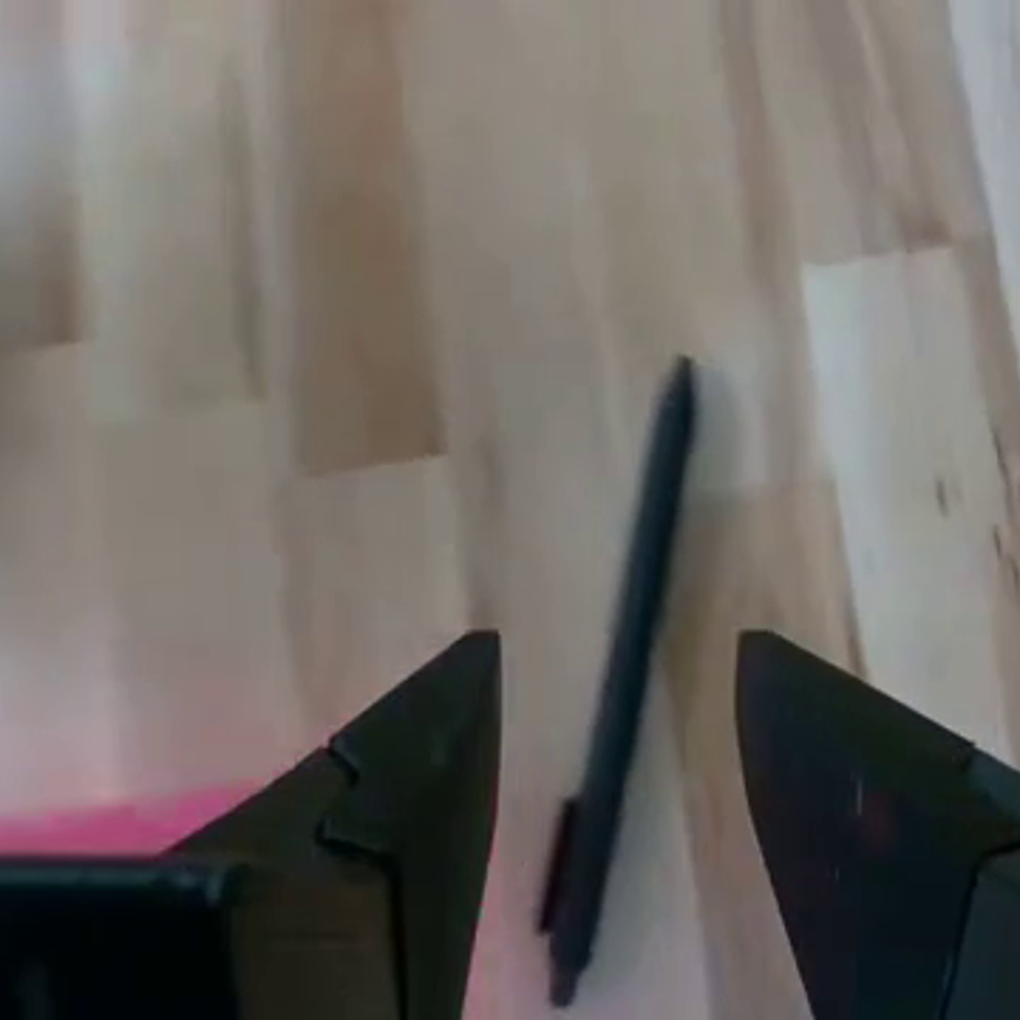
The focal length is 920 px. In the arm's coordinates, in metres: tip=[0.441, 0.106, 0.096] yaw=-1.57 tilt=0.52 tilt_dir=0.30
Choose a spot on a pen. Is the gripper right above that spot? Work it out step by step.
Pen: at (630, 638)
Going straight down, the gripper lands at: (670, 666)
Offset right in the image ≈ -0.008 m
Offset up in the image ≈ 0.006 m
Image right, in the arm's axes = (cos(yaw), sin(yaw)) = (cos(-1.57), sin(-1.57)) = (0.001, -1.000)
Image up, in the arm's axes = (-sin(yaw), cos(yaw)) = (1.000, 0.001)
Move = offset right × image right + offset up × image up = -0.008 × (0.001, -1.000) + 0.006 × (1.000, 0.001) = (0.006, 0.008) m
Target = tip + move = (0.441, 0.106) + (0.006, 0.008) = (0.447, 0.114) m
Length of the move = √(0.006² + 0.008²) = 0.010 m
Lined up (within 0.02 m)? 0.010 < 0.02, so yes
